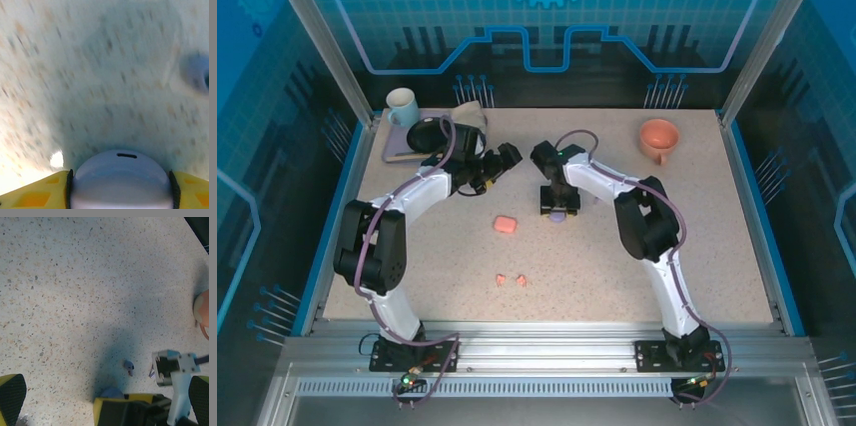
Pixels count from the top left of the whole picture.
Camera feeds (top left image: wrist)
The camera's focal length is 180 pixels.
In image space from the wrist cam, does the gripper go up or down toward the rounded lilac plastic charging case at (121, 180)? up
